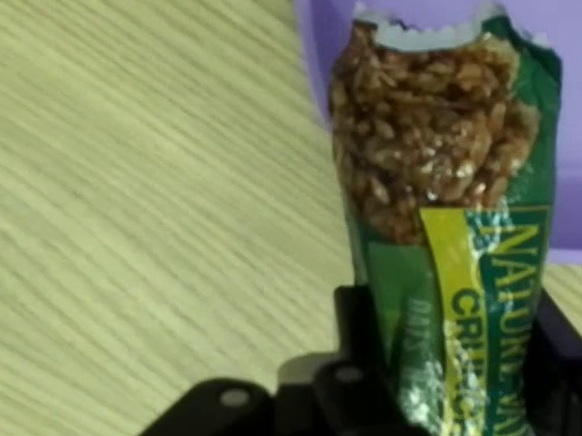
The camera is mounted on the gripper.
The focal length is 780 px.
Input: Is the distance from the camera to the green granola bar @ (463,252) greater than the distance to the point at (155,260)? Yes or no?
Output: no
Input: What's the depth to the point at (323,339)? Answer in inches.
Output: 9.7 in
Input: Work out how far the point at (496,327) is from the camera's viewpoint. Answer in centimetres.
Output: 14.2 cm
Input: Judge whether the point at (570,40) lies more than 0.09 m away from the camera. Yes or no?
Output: yes
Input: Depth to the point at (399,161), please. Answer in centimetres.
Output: 13.6 cm
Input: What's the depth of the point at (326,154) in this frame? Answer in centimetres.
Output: 22.7 cm
